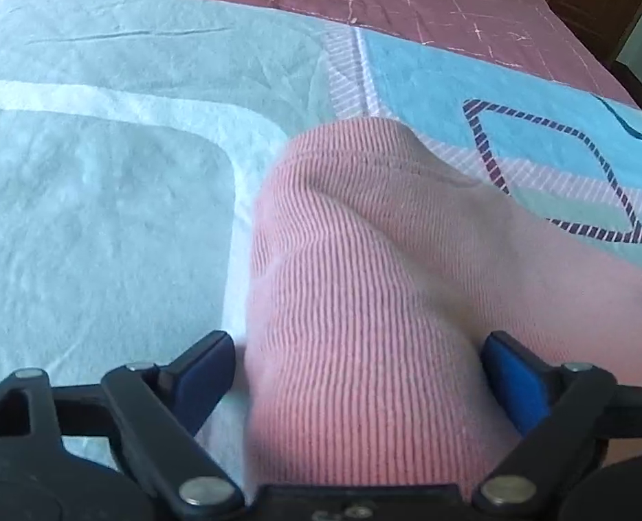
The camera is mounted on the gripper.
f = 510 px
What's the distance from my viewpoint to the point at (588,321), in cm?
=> About 17.7 centimetres from the camera.
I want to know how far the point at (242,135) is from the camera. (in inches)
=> Estimated at 8.6 inches.
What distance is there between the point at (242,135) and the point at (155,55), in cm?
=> Around 7.9 centimetres, point to point.
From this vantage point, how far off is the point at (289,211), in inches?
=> Around 5.6 inches.
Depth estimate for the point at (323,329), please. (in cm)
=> Somewhere near 11.5 centimetres.
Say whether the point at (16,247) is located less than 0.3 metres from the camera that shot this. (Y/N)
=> Y
